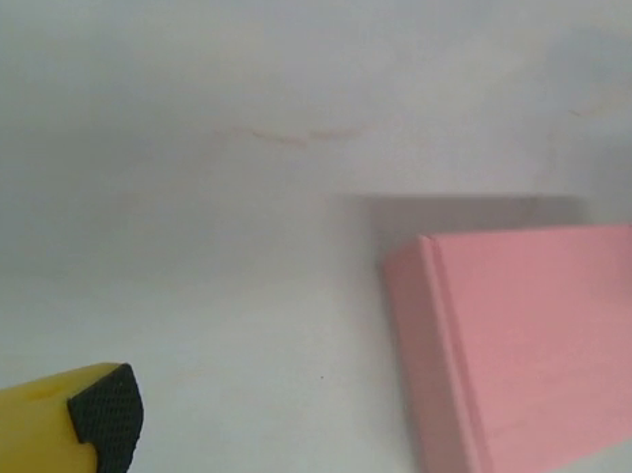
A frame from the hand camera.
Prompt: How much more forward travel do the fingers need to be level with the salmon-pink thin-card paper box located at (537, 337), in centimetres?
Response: About 11.5 centimetres

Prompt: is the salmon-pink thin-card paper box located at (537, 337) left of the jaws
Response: Nope

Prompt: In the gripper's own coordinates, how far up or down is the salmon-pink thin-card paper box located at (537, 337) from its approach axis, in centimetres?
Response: Down 8.8 centimetres

